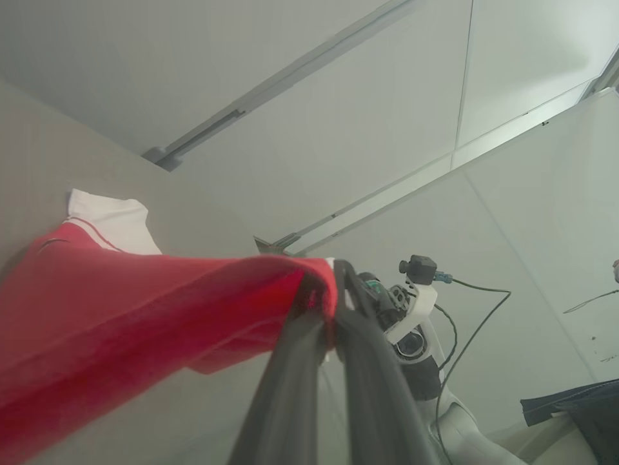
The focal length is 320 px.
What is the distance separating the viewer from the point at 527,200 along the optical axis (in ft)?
4.377

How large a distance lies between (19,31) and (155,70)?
236 mm

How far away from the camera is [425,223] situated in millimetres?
1437

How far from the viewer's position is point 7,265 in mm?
329

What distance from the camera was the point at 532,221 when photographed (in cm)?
131.8

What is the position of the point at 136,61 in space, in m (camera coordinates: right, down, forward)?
(-0.373, -0.370, 0.715)

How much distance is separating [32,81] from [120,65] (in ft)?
0.566

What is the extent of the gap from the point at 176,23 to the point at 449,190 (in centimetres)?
121.6

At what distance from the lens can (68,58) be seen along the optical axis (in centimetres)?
66.6

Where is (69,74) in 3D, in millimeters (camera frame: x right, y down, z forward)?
(-499, -329, 690)

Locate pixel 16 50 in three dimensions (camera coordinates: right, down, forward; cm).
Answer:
(-55.3, -34.3, 61.8)

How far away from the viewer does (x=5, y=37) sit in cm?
59.3

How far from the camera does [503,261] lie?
4.323 feet

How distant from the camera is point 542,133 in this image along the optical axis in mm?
1354

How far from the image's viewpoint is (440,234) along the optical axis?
1411 millimetres
